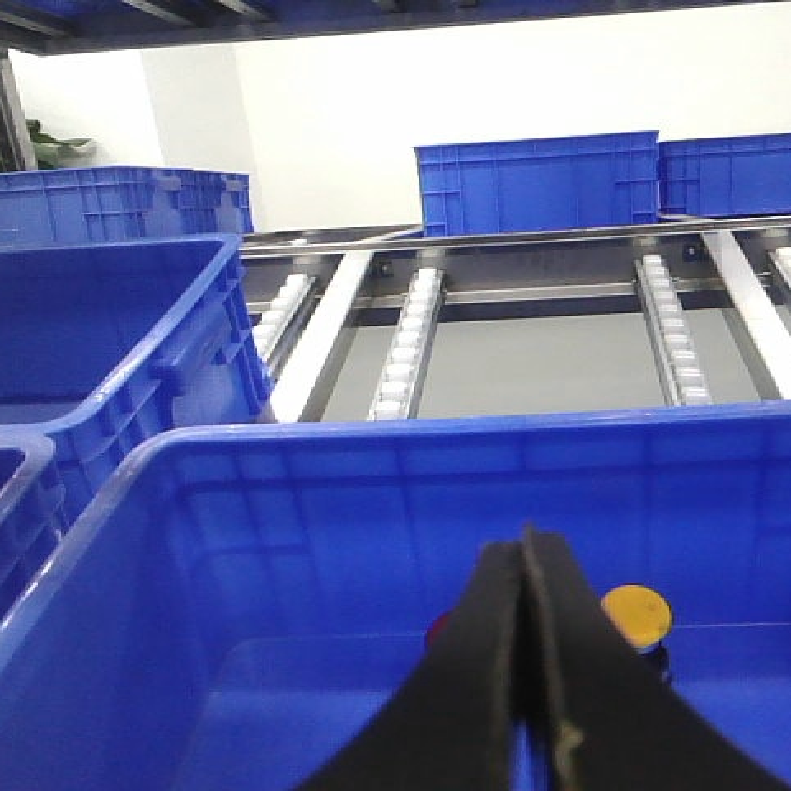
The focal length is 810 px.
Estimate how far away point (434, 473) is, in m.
0.463
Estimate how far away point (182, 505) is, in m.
0.470
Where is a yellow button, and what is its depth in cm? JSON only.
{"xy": [635, 608], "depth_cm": 43.7}
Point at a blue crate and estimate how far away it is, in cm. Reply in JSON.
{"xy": [562, 182], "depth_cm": 146.4}
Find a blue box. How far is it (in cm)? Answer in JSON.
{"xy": [763, 173], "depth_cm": 180.8}
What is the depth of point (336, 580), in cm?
50.5
